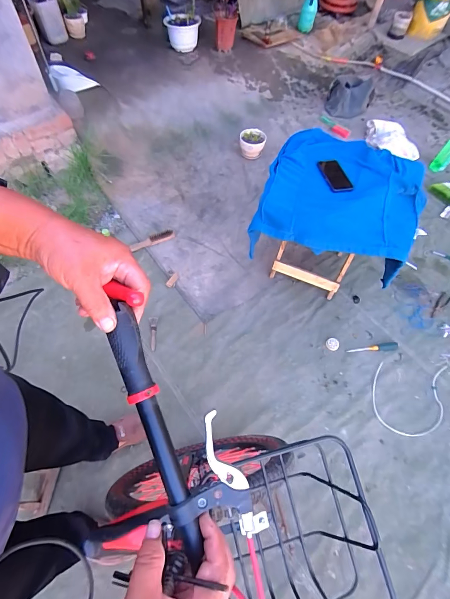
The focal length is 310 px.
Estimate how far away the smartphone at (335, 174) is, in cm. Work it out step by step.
Edge pixels: (325, 160), (345, 191)
Physical size across the line of sight: about 12.7 cm
Size in the image = sqrt((345 - 325)^2 + (191 - 160)^2) = 37 px
Distance = focal length * physical size / size in the image = 310 * 12.7 / 37 = 106.4 cm
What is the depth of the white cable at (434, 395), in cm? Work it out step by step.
Edge pixels: (371, 402), (442, 402)
Physical size across the line of sight: about 27.6 cm
Size in the image = 442 - 371 = 71 px
Distance = focal length * physical size / size in the image = 310 * 27.6 / 71 = 120.5 cm
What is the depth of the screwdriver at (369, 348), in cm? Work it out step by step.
Edge pixels: (346, 351), (398, 345)
Physical size across the line of sight: about 21.5 cm
Size in the image = sqrt((398 - 346)^2 + (351 - 345)^2) = 52 px
Distance = focal length * physical size / size in the image = 310 * 21.5 / 52 = 128.2 cm
